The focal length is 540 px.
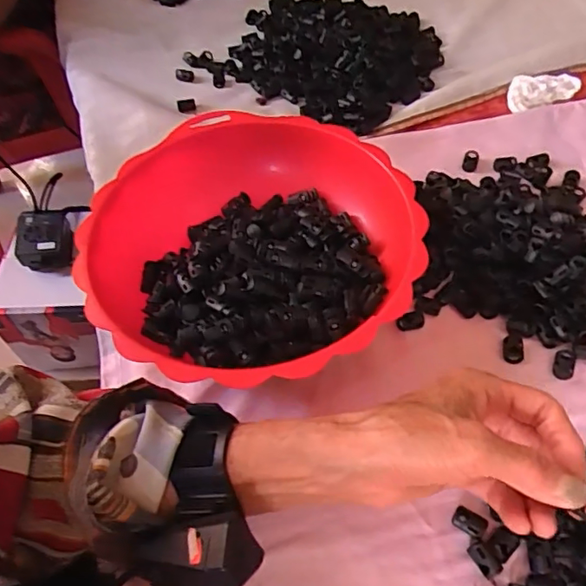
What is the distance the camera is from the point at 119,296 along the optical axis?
0.409 metres

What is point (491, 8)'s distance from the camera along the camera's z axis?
0.652m

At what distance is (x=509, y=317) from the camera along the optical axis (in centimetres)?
41.8

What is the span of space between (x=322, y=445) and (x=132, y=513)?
0.112 m

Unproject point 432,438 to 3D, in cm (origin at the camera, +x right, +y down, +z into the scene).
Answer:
(6.7, 7.0, 26.1)

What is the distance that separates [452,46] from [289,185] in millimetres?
313

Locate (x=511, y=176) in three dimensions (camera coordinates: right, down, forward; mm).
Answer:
(202, -108, 503)

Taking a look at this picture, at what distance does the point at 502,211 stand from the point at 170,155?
0.902 feet

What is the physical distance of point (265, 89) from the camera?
0.599m

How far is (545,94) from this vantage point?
0.557m

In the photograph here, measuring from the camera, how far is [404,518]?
338mm

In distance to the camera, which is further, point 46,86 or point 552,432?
point 46,86

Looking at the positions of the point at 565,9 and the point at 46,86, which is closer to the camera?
the point at 565,9

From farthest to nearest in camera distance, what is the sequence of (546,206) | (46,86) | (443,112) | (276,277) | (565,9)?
(46,86), (565,9), (443,112), (546,206), (276,277)

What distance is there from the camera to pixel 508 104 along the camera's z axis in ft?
1.829

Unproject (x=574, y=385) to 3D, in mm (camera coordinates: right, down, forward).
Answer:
(199, 65, 384)

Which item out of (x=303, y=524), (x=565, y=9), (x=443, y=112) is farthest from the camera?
(x=565, y=9)

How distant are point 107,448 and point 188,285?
0.130 metres

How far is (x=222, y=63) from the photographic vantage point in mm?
617

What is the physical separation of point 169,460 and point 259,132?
280 millimetres

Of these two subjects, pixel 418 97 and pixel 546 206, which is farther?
pixel 418 97

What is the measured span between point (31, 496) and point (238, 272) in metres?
0.192

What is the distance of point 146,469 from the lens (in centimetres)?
30.5
